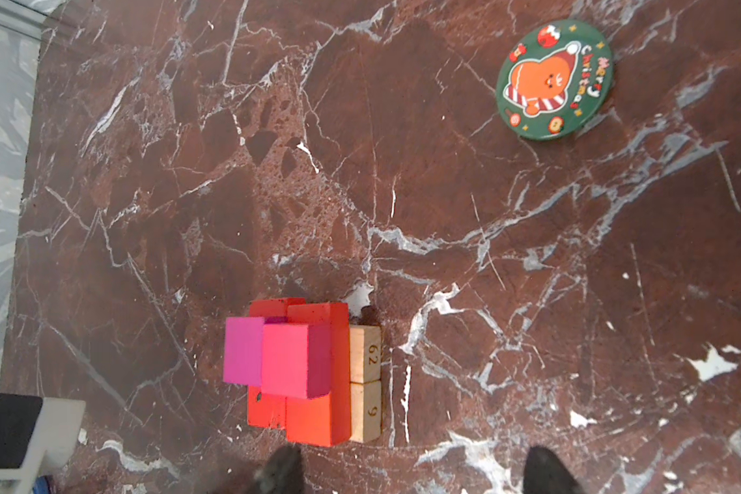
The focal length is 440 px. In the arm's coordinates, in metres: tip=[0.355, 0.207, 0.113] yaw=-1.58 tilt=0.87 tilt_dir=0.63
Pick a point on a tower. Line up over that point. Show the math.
Tower: at (298, 370)
Where the gripper would land: (550, 393)
Gap right in the picture ≈ -0.096 m
Gap up in the picture ≈ 0.007 m
Picture right, in the arm's axes = (cos(yaw), sin(yaw)) = (cos(-1.58), sin(-1.58)) = (-0.009, -1.000)
Picture up, in the arm's axes = (-sin(yaw), cos(yaw)) = (1.000, -0.009)
Move = gap right * picture right + gap up * picture up = -0.096 * (-0.009, -1.000) + 0.007 * (1.000, -0.009) = (0.008, 0.096) m
New position = tip + move = (0.355, 0.207) + (0.008, 0.096) = (0.363, 0.303) m
Distance to move = sqrt(0.008^2 + 0.096^2) = 0.096 m
Lined up already (within 0.02 m)? 0.096 >= 0.02, so no
